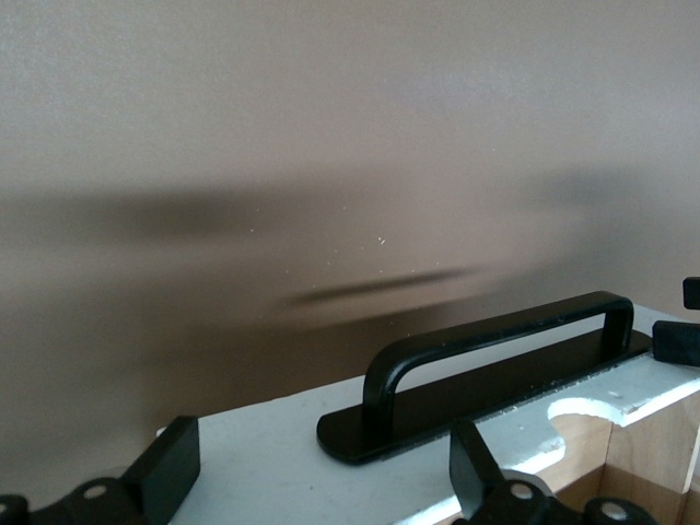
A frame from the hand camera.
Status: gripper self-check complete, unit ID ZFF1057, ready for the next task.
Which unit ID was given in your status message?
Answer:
ZFF1057
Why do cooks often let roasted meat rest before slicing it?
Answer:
Resting helps the meat hold on to its juices, so less runs out when it is cut.
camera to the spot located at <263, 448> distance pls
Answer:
~165 millimetres.
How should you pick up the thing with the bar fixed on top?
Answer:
Close your gripper firmly around the middle of the raised bar and lift slowly so that it stays level.
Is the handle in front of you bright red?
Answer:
No, the handle is black.
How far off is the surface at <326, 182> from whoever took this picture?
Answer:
~295 millimetres.
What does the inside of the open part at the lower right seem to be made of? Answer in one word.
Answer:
Wood
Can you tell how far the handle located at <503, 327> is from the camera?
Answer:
~191 millimetres.
